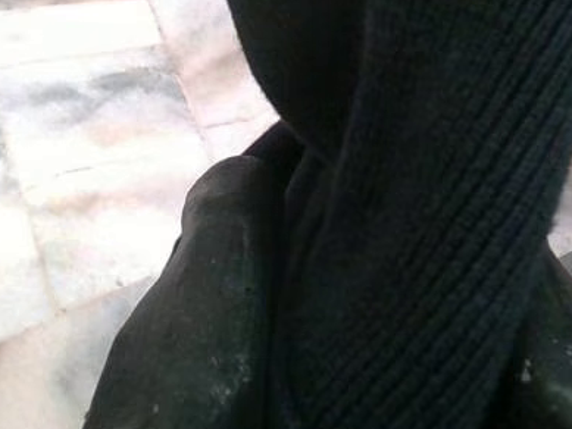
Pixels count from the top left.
Say the depth of the surface at (146, 246).
1. 165 mm
2. 832 mm
3. 283 mm
4. 485 mm
=> 2. 832 mm
Work out which of the surface at (105, 78) and the surface at (283, 316) is closer to the camera.
1. the surface at (283, 316)
2. the surface at (105, 78)
=> 1. the surface at (283, 316)
Give me the range from the camera to the surface at (25, 74).
1. 919 mm
2. 439 mm
=> 1. 919 mm
Quick one: depth of the surface at (65, 257)?
1. 276 mm
2. 809 mm
3. 566 mm
4. 395 mm
=> 2. 809 mm
what is distance between the surface at (283, 316) and the surface at (65, 257)
1. 497 mm
2. 307 mm
3. 804 mm
=> 3. 804 mm
